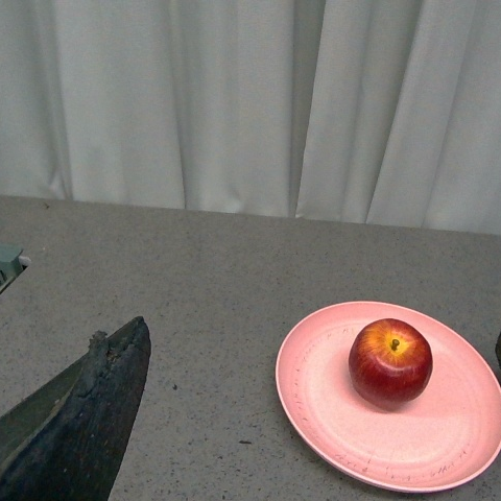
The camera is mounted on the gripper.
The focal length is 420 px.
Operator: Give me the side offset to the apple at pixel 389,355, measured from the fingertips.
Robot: Right 9.0 cm.
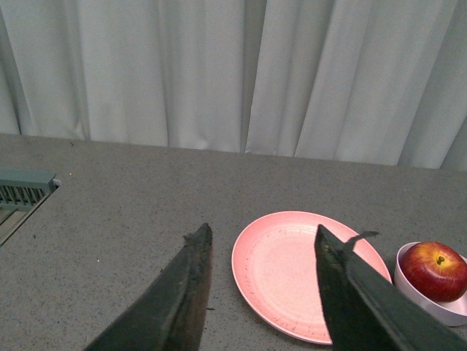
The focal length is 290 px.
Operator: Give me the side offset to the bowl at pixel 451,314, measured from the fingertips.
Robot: Right 26.5 cm.
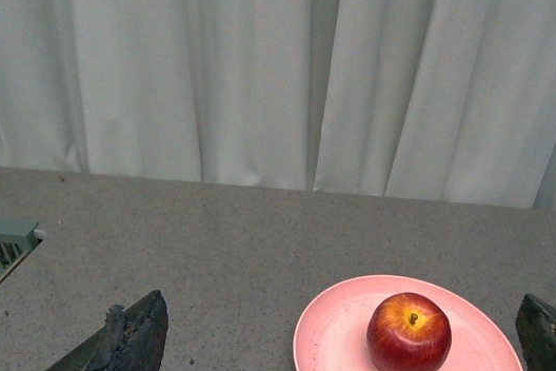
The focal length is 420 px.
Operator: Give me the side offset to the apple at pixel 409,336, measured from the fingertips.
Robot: Right 8.9 cm.
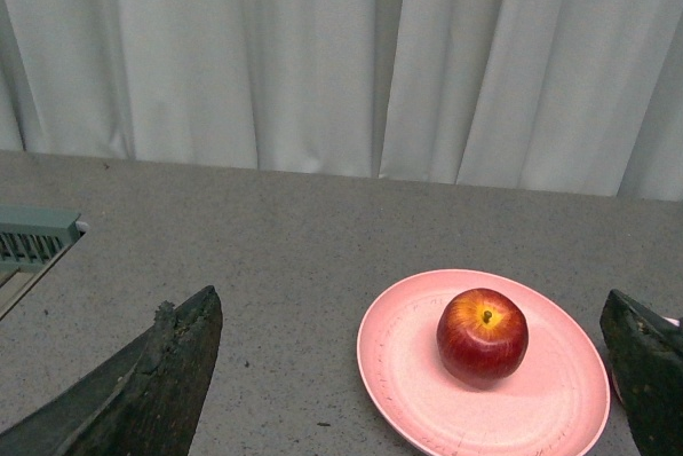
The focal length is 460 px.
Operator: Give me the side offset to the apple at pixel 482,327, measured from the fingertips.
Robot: Right 8.8 cm.
